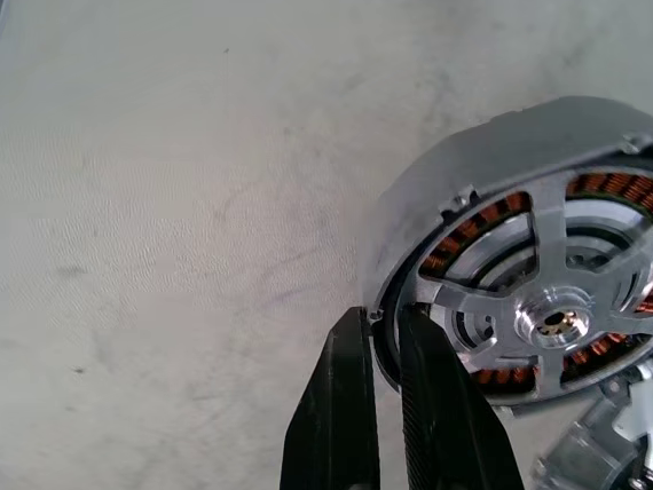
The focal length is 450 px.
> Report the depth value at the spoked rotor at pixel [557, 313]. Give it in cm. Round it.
10 cm
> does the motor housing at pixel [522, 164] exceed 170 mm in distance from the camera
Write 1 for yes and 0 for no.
0
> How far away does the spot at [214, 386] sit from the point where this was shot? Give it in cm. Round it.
17 cm
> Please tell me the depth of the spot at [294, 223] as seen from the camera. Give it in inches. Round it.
6 in
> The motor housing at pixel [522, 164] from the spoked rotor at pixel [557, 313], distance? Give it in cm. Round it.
4 cm
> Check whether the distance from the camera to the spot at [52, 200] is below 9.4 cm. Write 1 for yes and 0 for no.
0
